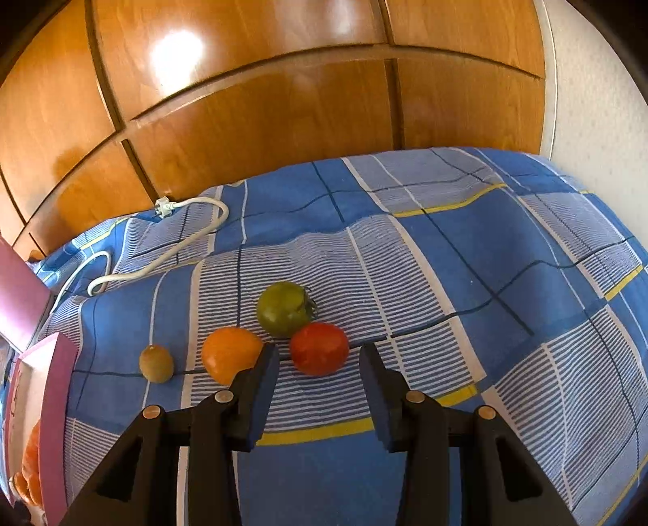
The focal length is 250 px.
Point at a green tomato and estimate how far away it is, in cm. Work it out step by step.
Position in the image: (284, 308)
Edges: (261, 326), (306, 291)
Size in pixels = √((306 − 261)² + (326 − 291)²) = 57 px
Real size ≈ 3.3 cm
Distance from the camera = focal length × real size / size in pixels = 250 × 3.3 / 57 = 14.5 cm
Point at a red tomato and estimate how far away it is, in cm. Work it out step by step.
Position in the image: (319, 348)
Edges: (290, 355), (349, 343)
Size in pixels = √((349 − 290)² + (355 − 343)²) = 60 px
Real size ≈ 3.1 cm
Distance from the camera = focal length × real size / size in pixels = 250 × 3.1 / 60 = 12.9 cm
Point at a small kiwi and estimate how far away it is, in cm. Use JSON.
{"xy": [156, 363], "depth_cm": 13.3}
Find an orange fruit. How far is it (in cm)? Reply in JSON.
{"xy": [231, 354], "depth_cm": 12.1}
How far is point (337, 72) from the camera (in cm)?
24.0
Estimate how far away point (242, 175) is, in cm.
32.7
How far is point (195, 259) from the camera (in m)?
0.213
